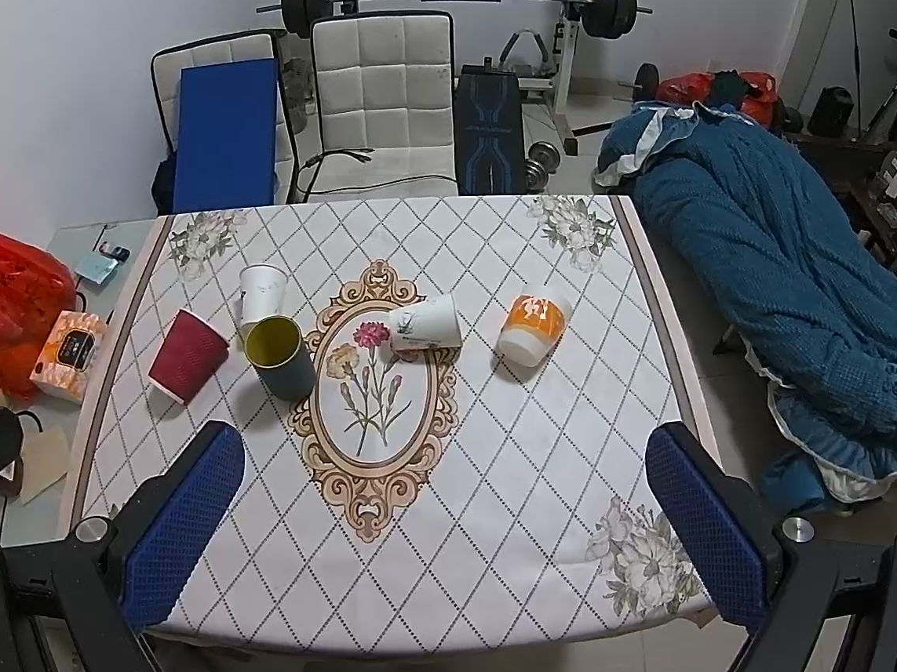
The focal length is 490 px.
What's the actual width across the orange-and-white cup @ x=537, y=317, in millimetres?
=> 73 mm
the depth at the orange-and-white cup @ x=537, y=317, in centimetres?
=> 60 cm
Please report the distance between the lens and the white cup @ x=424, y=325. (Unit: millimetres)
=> 614 mm
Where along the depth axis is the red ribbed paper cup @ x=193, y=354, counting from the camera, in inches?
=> 23 in
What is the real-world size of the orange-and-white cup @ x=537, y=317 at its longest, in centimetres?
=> 11 cm
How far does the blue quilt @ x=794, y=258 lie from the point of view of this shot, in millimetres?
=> 1262 mm
